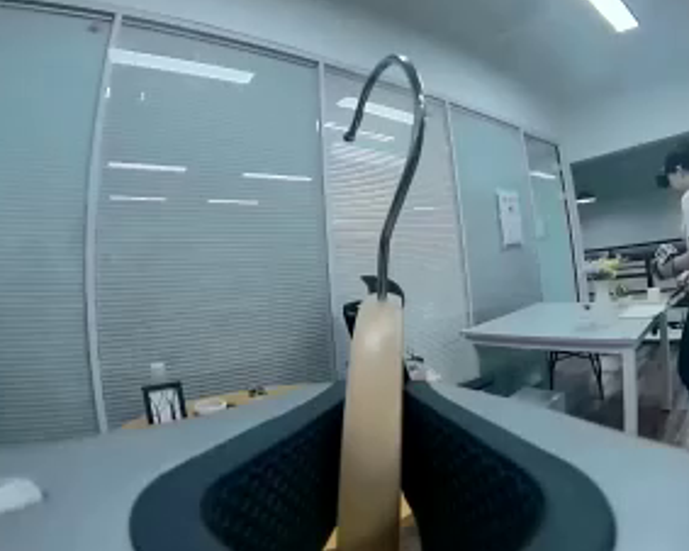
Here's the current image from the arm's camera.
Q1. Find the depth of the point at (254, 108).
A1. approx. 1.67 m

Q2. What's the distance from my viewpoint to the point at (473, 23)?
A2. approx. 2.65 m

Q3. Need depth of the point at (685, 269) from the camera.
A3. approx. 1.29 m

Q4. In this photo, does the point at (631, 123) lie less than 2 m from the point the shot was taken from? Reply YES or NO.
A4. NO

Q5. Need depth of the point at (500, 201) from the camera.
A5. approx. 2.67 m

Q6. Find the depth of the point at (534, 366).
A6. approx. 2.81 m

